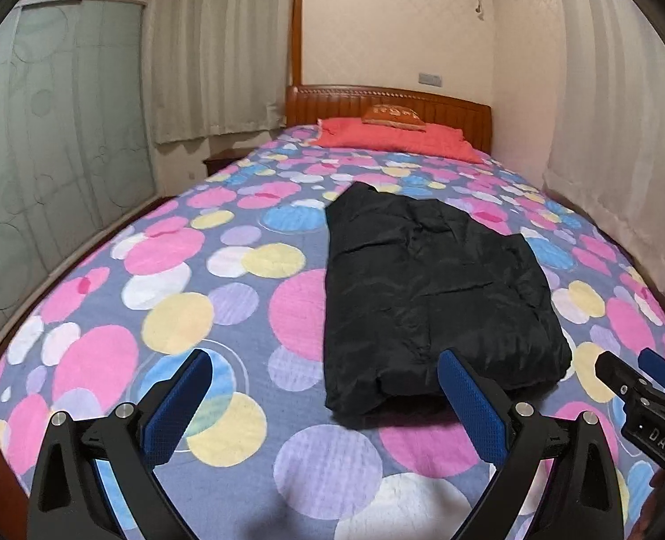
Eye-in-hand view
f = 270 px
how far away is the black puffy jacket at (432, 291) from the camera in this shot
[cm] It's about 22.6 cm away.
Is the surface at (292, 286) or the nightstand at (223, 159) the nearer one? Going with the surface at (292, 286).
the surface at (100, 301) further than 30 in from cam No.
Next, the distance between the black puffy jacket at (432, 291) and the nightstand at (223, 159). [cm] It's about 175.2 cm.
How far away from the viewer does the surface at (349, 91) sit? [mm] It's roughly 1547 mm from the lens.
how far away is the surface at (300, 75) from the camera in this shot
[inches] I'd estimate 60.9 in.
